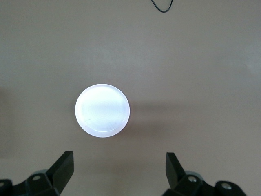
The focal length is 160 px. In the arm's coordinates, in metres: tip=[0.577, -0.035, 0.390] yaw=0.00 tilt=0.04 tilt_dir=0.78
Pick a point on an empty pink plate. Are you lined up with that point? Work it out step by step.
Empty pink plate: pixel (102, 110)
Where the gripper would land: (124, 105)
Error right in the picture ≈ -0.077 m
Error up in the picture ≈ -0.017 m
Picture right, in the arm's axes = (cos(yaw), sin(yaw)) = (cos(0.00), sin(0.00)) = (1.000, 0.000)
Picture up, in the arm's axes = (-sin(yaw), cos(yaw)) = (0.000, 1.000)
Move = error right × picture right + error up × picture up = -0.077 × (1.000, 0.000) + (-0.017) × (0.000, 1.000) = (-0.077, -0.017) m
New position = tip + move = (0.577, -0.035) + (-0.077, -0.017) = (0.500, -0.052) m
Distance to move = √((-0.077)² + (-0.017)²) = 0.079 m
Lined up (within 0.02 m)? 0.079 ≥ 0.02, so no
